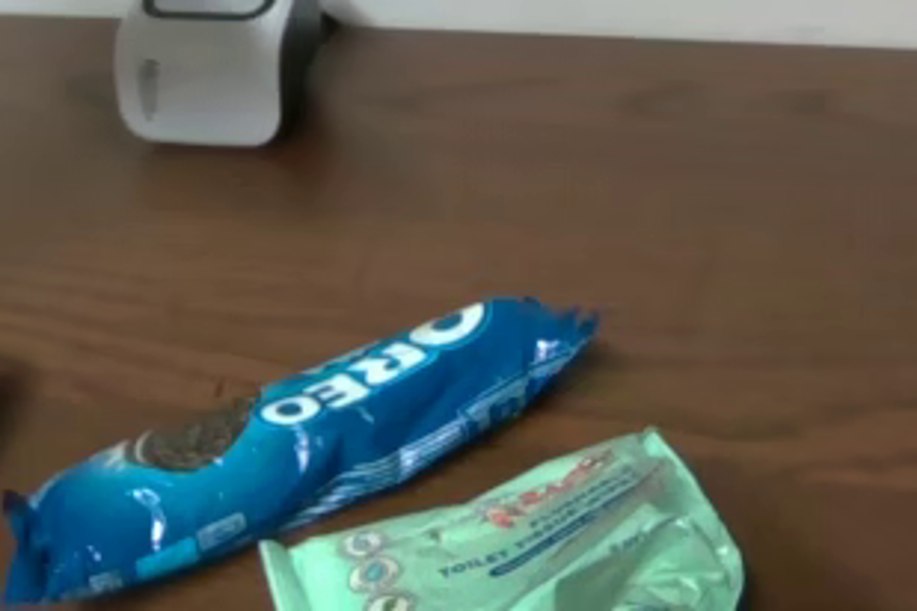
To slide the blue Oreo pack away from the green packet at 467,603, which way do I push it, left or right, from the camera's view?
Left.
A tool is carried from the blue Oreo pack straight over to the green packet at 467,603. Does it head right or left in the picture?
Right.
